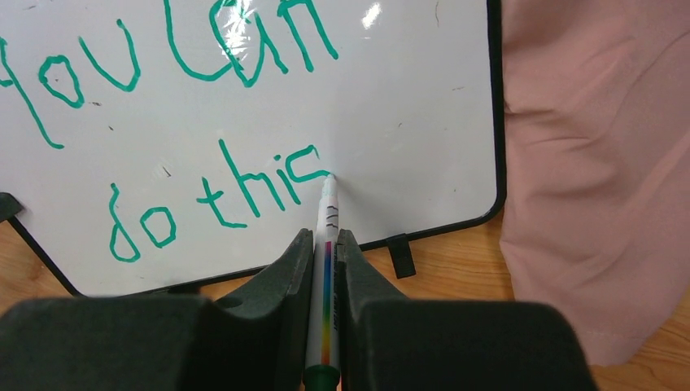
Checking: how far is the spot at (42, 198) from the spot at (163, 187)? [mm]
74 mm
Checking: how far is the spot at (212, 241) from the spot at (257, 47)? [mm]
122 mm
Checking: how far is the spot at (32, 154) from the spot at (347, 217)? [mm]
182 mm
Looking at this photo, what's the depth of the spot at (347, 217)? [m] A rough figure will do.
0.22 m
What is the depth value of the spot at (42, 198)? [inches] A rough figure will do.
8 in
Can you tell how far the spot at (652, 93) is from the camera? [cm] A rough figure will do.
20 cm
